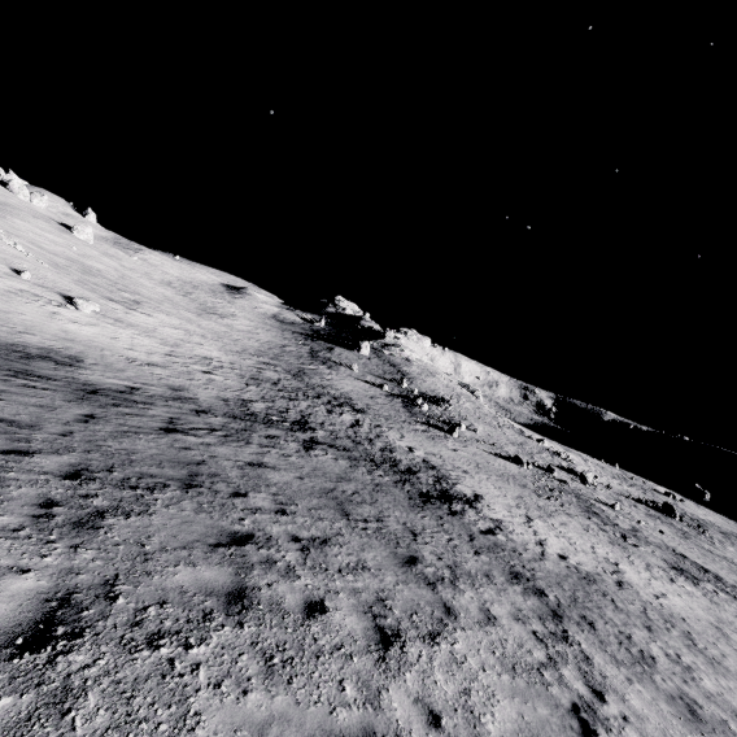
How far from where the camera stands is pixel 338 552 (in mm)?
8289

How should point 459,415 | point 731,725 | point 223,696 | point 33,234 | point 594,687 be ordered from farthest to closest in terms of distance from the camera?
point 459,415 → point 33,234 → point 731,725 → point 594,687 → point 223,696

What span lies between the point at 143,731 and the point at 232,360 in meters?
38.2

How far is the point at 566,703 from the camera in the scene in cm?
617

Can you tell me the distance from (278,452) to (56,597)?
11.4 meters

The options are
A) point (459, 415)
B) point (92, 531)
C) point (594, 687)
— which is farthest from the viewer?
point (459, 415)

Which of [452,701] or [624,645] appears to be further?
[624,645]

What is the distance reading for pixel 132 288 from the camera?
5232 centimetres

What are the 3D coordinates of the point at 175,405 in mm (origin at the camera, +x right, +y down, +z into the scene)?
(-8123, 1603, 17496)

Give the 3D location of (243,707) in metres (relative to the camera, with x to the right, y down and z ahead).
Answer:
(-1.15, 3.13, 3.77)

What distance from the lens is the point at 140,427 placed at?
1211cm

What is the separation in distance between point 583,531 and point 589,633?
53.6 feet

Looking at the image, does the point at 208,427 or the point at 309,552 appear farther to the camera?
the point at 208,427

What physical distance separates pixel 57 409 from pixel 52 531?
6928 mm

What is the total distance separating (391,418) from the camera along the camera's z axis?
134 feet

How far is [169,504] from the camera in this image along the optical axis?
7.51 metres

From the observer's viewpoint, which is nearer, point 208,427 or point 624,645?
point 624,645

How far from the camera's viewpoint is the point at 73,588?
4.45 m

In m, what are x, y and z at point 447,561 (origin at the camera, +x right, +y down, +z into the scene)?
(1.98, 4.88, 10.39)

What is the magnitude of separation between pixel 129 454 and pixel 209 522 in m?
3.35

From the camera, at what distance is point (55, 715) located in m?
3.05

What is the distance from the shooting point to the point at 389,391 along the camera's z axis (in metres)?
62.4

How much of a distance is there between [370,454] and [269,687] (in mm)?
18849
